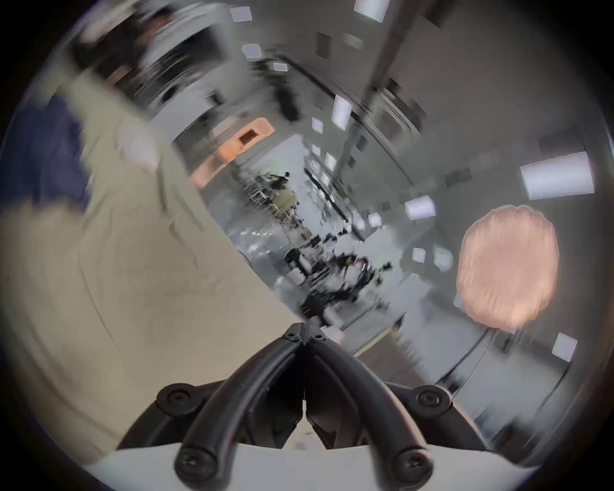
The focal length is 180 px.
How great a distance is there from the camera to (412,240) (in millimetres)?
5617

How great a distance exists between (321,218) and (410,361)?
642.2 centimetres

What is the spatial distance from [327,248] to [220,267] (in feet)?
11.432

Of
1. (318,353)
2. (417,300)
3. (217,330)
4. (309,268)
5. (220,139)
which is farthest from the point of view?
(220,139)

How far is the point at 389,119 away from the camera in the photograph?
2.539 metres

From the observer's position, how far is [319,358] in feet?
0.248

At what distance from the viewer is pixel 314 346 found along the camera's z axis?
82 millimetres

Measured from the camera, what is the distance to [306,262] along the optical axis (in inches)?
159.44

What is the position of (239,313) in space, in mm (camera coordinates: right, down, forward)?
(-230, 228, 558)

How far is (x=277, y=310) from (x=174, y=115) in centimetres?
269.8

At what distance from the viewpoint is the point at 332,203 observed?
6842 millimetres

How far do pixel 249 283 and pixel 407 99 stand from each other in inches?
142.99

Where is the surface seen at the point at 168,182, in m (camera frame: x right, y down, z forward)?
(-0.622, -0.283, 0.625)

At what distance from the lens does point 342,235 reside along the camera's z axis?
4.113 m

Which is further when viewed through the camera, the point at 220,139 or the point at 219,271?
the point at 220,139

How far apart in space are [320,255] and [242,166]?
15.225 ft

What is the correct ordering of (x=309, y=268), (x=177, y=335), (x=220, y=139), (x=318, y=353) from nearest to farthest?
(x=318, y=353), (x=177, y=335), (x=309, y=268), (x=220, y=139)

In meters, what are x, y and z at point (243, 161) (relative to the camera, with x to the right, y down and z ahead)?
(-2.372, -3.107, 5.996)

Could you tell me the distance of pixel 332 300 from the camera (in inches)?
104.62

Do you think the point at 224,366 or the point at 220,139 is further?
the point at 220,139

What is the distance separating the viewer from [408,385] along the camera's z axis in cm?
54.8

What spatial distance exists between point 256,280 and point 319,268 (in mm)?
3478

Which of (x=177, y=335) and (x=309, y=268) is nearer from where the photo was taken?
(x=177, y=335)
